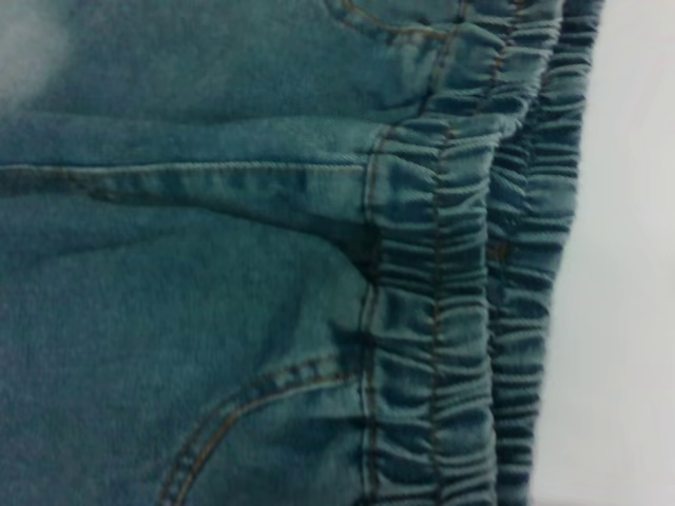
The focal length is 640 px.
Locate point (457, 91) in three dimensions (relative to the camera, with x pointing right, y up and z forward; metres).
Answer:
(0.044, 0.063, 0.248)

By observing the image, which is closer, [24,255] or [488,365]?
[488,365]

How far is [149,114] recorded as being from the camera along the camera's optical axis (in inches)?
11.90

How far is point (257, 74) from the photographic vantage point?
0.291m

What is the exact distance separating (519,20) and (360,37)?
70 mm

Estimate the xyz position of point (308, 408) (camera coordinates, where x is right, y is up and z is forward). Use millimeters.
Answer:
(-12, -53, 219)

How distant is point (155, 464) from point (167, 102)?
0.163 metres

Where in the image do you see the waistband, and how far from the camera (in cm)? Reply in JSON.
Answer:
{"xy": [525, 272], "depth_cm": 22.5}

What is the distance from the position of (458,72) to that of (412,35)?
0.032m

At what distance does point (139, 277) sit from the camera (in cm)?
25.5

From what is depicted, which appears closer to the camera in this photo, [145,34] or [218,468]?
[218,468]

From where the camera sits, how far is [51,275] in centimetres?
26.9

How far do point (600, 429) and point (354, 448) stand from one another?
80 mm

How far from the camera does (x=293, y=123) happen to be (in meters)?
0.243

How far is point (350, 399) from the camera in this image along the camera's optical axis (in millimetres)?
214

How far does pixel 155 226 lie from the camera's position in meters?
0.258

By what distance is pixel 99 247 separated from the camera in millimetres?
265
